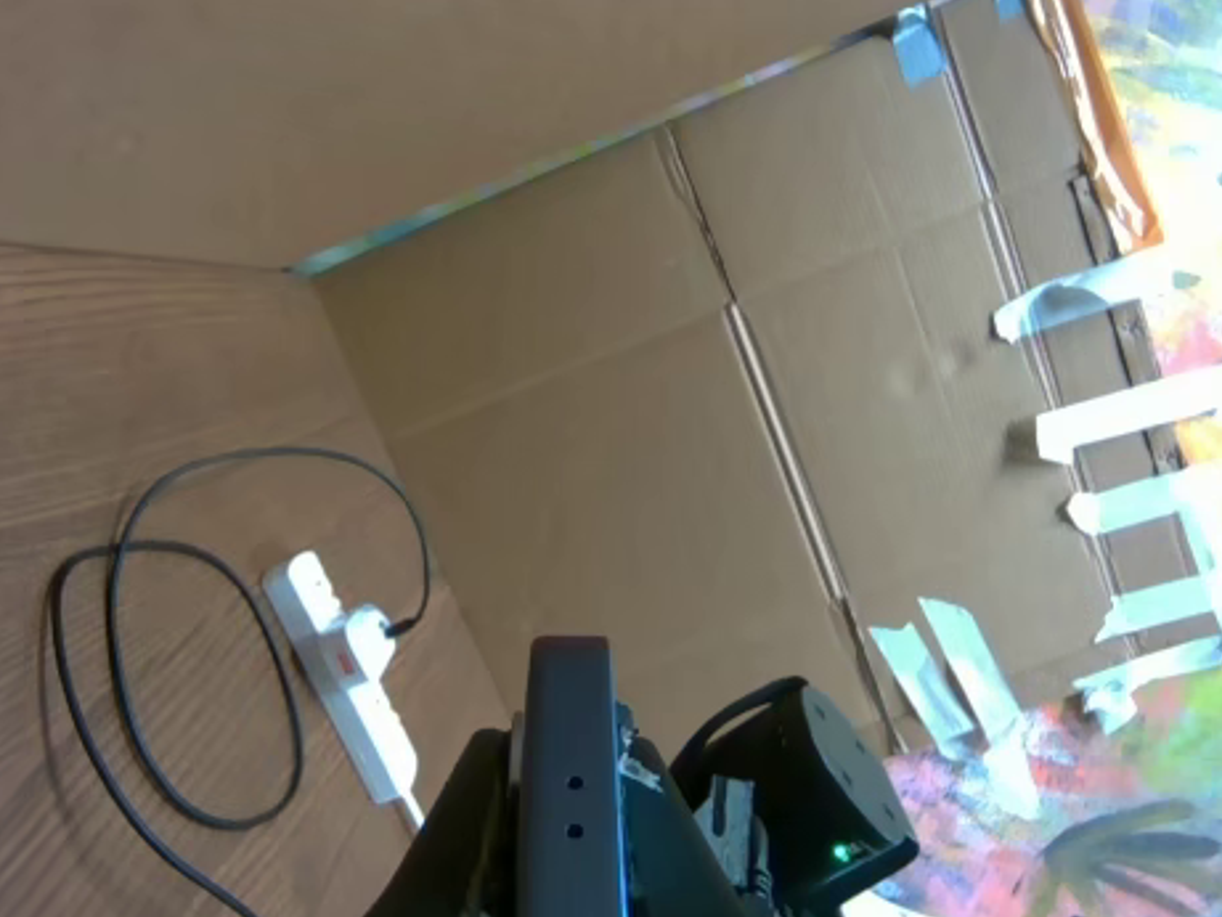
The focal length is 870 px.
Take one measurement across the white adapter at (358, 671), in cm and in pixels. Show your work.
True span ≈ 20.5 cm
Edge pixels: (300, 554), (412, 779)
Span in pixels = √((412 − 300)² + (779 − 554)²) = 251 px
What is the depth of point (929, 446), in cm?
100.4
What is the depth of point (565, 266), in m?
0.984
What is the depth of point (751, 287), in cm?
97.7
